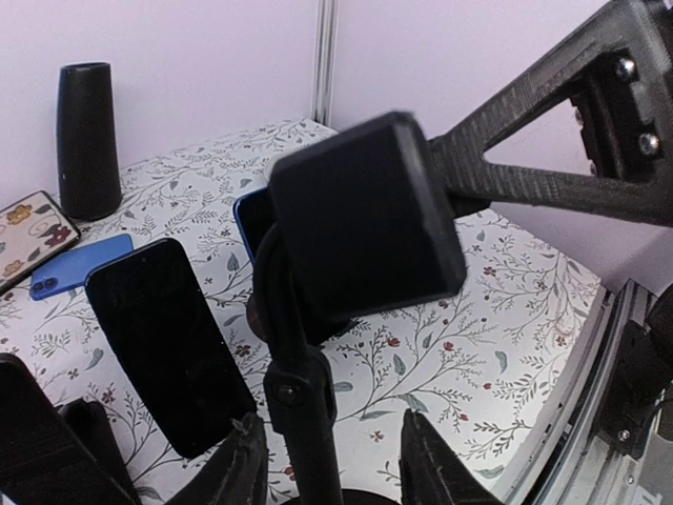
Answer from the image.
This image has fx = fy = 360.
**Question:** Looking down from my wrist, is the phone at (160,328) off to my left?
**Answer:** yes

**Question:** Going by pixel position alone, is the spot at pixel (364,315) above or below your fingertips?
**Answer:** above

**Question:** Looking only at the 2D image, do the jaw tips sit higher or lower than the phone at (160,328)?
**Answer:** lower

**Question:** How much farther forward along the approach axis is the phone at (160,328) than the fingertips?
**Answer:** 10.2cm

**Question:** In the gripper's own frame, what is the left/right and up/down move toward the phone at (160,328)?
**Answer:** 11.1cm to the left; 4.9cm down

